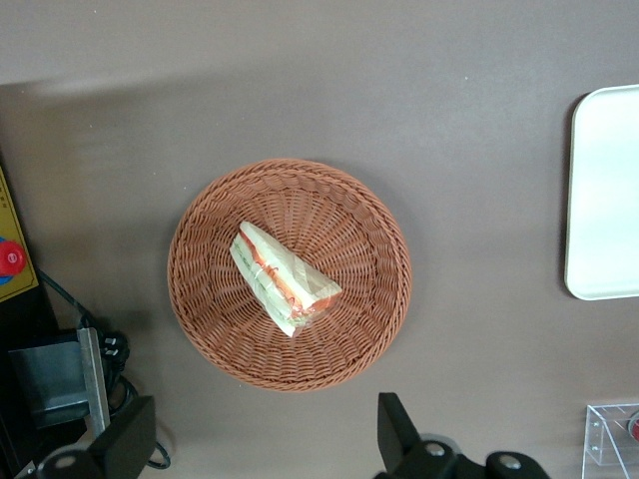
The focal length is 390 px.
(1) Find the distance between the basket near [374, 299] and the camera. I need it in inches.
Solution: Looks like 19.8in.
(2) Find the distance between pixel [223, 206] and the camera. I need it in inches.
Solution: Looks like 18.4in.
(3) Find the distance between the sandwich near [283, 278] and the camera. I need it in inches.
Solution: Looks like 16.2in.
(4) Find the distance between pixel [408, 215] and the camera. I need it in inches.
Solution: Looks like 19.6in.
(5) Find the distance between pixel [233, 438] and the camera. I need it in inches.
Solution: Looks like 22.7in.
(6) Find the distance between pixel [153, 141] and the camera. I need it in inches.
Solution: Looks like 18.9in.
